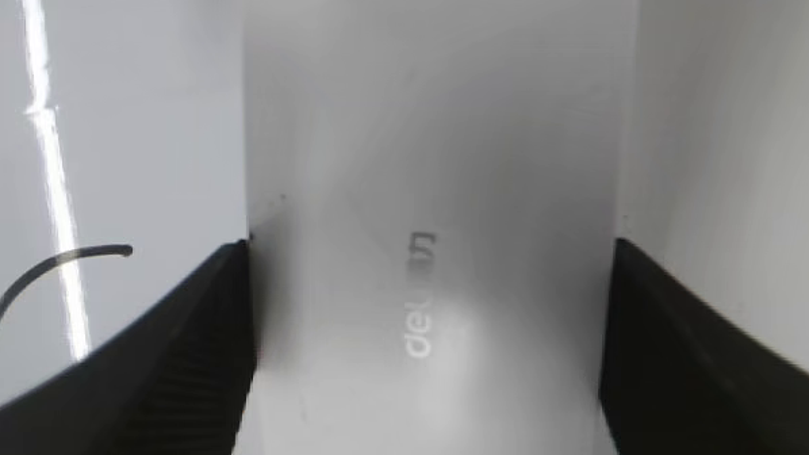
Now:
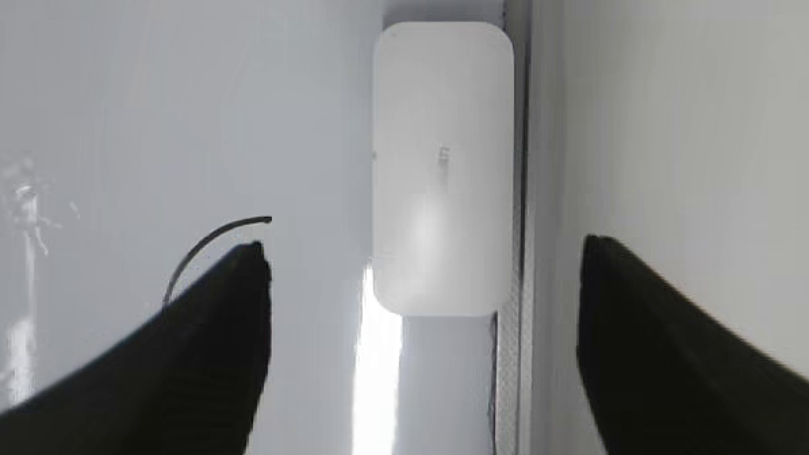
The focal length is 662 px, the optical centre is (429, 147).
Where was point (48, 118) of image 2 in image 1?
out of view
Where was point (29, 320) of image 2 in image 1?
out of view
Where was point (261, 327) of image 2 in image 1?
on the gripper
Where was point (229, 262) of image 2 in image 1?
on the gripper
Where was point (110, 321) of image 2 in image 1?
out of view
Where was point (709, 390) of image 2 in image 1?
on the gripper
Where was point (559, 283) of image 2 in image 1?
hidden
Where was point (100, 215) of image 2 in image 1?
out of view
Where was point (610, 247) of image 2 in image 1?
on the gripper
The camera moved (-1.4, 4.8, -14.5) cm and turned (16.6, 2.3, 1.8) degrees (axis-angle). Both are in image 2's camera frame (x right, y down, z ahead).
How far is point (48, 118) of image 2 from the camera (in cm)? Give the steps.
In image 1: out of view, so can't triangulate
Depth by eye: about 31.7 cm
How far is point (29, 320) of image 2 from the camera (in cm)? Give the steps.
In image 1: out of view, so can't triangulate
Depth by eye: about 32.2 cm
